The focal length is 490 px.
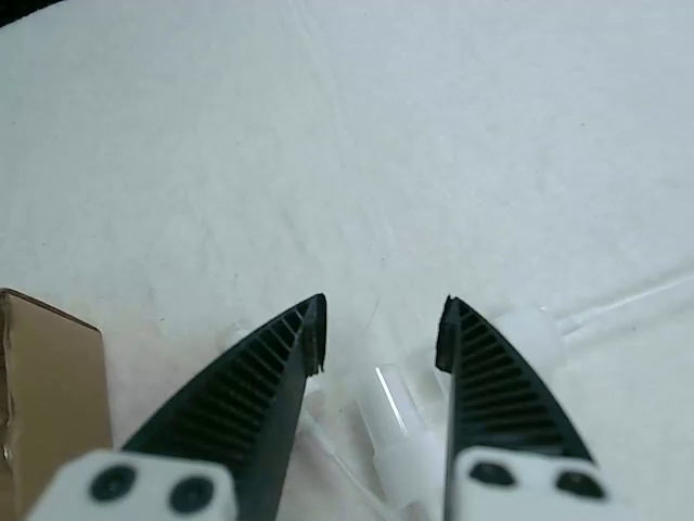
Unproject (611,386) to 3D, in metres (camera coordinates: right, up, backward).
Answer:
(0.103, -0.051, -0.189)

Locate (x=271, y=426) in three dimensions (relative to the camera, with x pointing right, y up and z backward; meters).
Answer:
(-0.014, -0.034, -0.096)

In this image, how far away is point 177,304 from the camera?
252 millimetres

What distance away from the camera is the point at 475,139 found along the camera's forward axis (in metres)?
0.255

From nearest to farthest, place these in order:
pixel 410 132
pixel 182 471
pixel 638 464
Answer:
1. pixel 182 471
2. pixel 638 464
3. pixel 410 132

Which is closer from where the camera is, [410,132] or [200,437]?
[200,437]

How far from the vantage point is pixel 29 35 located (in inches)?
16.18

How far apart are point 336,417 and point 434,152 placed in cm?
14.1

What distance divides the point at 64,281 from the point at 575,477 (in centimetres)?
27.6

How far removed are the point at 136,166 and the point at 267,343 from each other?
0.232 metres

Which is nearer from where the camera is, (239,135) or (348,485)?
(348,485)

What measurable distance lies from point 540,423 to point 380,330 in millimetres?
124

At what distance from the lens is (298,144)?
0.929ft

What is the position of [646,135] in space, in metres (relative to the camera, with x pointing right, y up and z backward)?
(0.146, 0.057, -0.236)

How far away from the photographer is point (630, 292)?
203mm

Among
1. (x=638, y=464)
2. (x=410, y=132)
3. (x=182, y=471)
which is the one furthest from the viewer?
(x=410, y=132)

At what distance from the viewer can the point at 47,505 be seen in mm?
72

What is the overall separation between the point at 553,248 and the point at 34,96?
379 millimetres

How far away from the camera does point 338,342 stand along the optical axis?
0.721ft

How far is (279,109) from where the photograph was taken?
0.301 meters

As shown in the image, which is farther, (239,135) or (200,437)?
(239,135)

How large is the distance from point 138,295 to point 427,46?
0.717 feet

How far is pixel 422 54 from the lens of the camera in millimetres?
293
